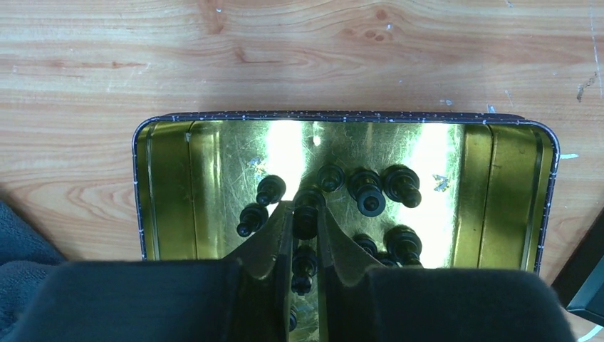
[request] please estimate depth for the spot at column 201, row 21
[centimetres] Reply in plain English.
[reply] The spot at column 201, row 21 is at a depth of 16.9 centimetres.
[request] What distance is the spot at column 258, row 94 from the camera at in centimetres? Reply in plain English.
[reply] In this image, the depth of the spot at column 258, row 94 is roughly 17.4 centimetres.
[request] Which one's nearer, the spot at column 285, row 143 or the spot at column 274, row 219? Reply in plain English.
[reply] When the spot at column 285, row 143 and the spot at column 274, row 219 are compared by distance to the camera, the closer is the spot at column 274, row 219.
